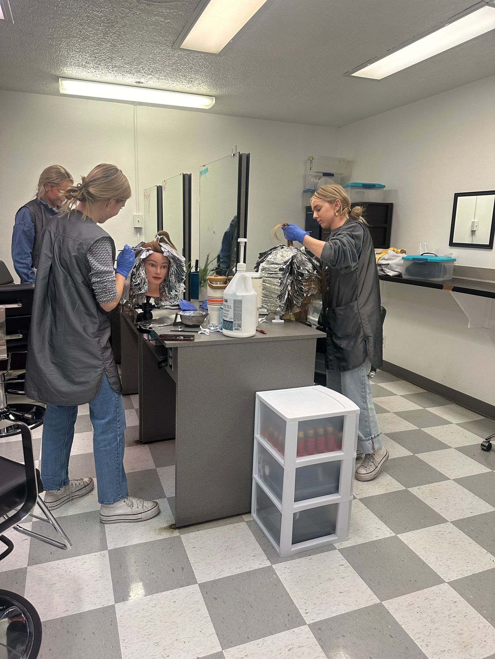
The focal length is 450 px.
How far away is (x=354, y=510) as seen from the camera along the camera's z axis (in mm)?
2100

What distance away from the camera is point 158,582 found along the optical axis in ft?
5.32

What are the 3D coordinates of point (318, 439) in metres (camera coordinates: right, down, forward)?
(0.27, 0.42, 1.74)

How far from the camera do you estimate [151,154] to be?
14.6 feet

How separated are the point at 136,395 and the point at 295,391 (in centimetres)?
184

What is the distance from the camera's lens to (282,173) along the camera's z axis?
16.1ft

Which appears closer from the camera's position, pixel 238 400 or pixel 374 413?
pixel 238 400

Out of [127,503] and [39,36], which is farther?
[39,36]

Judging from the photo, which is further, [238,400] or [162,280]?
[162,280]

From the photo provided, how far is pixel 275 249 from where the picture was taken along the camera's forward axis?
2.27 meters

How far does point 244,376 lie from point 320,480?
51 centimetres

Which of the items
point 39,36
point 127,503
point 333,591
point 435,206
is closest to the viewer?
point 333,591

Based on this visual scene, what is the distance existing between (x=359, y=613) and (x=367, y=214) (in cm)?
337

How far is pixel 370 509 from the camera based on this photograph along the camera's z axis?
211cm

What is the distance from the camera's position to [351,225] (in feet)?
7.04

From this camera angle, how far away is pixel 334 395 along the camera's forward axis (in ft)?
6.13

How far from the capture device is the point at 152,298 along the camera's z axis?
7.91 feet

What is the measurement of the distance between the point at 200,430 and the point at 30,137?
11.6 ft

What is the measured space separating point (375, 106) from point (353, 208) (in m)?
2.38

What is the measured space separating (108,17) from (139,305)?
5.22 ft

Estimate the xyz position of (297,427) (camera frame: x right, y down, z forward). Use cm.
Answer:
(18, 36, 165)

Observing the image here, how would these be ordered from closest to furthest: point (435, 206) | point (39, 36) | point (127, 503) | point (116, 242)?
point (127, 503) → point (39, 36) → point (435, 206) → point (116, 242)

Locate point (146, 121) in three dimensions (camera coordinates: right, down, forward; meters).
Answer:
(-0.97, -2.01, 4.37)
